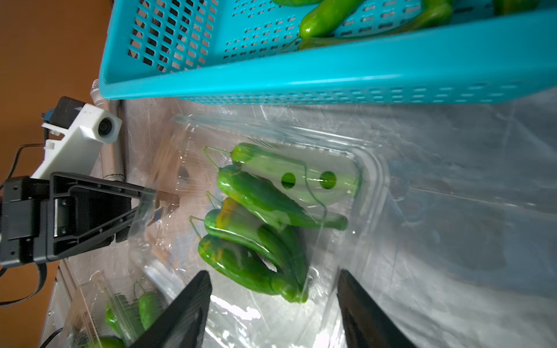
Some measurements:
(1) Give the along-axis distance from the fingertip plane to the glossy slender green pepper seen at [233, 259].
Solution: 1.8 in
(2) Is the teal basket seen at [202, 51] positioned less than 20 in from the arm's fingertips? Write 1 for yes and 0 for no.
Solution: 1
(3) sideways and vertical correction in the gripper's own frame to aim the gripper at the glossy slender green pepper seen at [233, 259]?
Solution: 1.3 in to the left, 1.6 in down
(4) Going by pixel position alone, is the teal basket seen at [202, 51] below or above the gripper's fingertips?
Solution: above
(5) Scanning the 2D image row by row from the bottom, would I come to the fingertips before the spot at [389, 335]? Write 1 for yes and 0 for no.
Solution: 0
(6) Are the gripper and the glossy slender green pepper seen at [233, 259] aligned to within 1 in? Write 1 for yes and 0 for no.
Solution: 0
